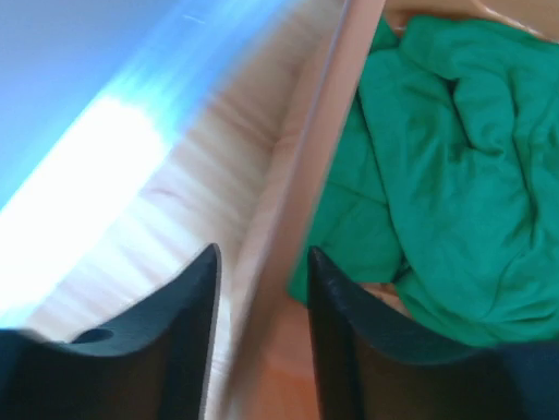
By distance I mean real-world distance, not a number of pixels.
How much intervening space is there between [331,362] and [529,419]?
0.07 m

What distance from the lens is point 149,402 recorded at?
60 millimetres

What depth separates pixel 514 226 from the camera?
252mm

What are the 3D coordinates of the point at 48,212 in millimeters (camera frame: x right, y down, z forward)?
(-153, 1, 275)

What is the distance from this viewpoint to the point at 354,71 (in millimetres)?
100

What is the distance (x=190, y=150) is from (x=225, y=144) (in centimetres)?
2.4

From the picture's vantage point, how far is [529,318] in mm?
263

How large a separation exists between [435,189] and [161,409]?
21.5 cm

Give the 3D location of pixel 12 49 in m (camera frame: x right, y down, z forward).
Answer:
(-0.166, -0.099, 0.253)

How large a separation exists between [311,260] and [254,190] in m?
0.16

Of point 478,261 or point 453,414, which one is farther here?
point 478,261

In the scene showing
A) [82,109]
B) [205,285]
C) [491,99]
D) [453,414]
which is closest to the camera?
[453,414]

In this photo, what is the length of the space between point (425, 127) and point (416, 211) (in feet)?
0.16

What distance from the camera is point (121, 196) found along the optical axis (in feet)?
0.93

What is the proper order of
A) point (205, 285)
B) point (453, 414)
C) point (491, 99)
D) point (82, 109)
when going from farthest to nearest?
point (82, 109)
point (491, 99)
point (205, 285)
point (453, 414)

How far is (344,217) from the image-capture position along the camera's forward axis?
0.26m

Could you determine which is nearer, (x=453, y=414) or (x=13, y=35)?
(x=453, y=414)

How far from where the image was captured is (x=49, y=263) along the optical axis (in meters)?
0.28

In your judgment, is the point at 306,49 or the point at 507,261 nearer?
the point at 507,261

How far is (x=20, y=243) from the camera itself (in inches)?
10.88

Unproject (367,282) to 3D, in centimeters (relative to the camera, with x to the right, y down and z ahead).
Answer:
(5.4, 4.4, 26.4)

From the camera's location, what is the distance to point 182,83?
0.898ft

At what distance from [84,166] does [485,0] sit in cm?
25.9
